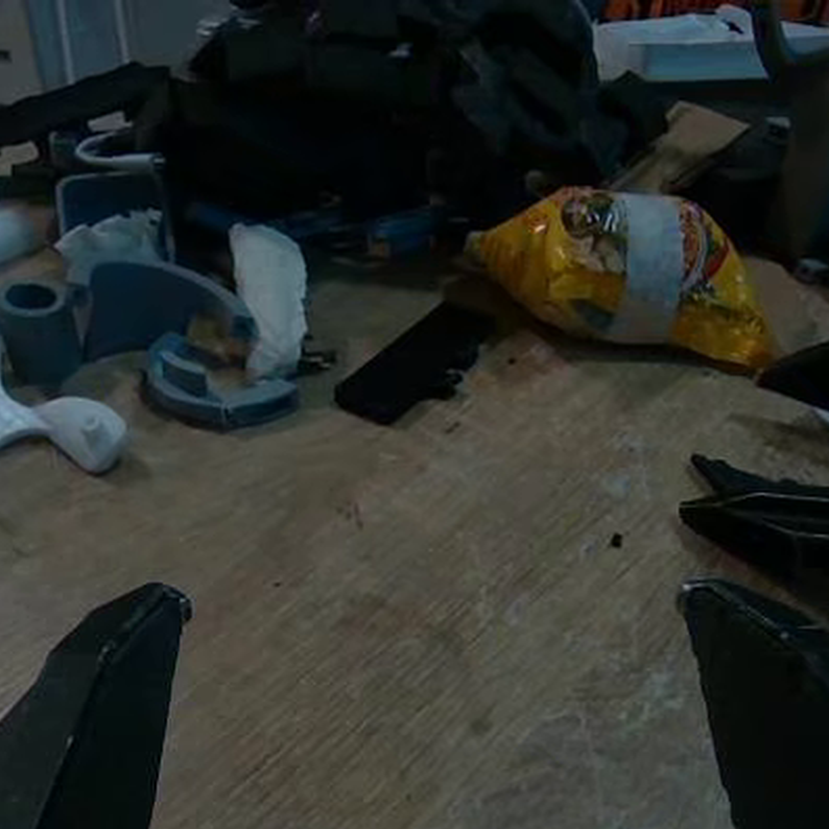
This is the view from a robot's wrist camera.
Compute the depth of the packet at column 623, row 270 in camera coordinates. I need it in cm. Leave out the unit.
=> 32.5
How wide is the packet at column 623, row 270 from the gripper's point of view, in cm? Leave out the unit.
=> 6.0
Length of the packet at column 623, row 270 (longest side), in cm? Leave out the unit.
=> 11.9
